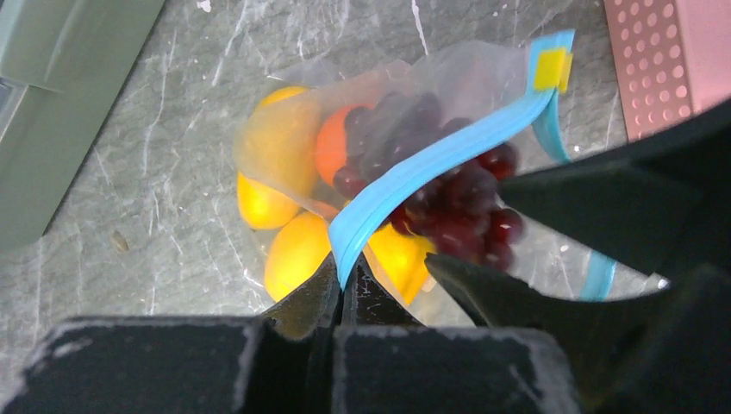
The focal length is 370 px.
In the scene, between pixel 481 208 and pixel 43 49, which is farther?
pixel 43 49

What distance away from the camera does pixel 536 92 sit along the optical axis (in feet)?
0.45

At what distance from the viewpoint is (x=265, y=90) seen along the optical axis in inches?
13.16

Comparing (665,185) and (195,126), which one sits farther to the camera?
(195,126)

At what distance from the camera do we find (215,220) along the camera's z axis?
345 mm

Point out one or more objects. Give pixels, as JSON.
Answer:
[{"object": "teal-blue zipper", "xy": [431, 159]}]

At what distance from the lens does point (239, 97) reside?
33.4cm

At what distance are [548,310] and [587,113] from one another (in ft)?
1.10

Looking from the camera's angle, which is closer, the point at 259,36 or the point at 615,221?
the point at 615,221

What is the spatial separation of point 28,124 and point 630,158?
0.33 meters

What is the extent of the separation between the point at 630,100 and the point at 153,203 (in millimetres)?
441

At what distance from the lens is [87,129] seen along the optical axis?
1.016 feet

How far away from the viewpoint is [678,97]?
0.28 metres

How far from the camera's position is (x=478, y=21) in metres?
0.33

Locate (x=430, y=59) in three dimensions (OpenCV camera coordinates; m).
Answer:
(0.059, -0.133, 0.330)

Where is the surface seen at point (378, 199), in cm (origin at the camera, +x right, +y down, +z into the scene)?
(0.5, -0.3, 11.9)

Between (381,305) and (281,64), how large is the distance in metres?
0.30

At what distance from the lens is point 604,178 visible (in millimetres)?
112
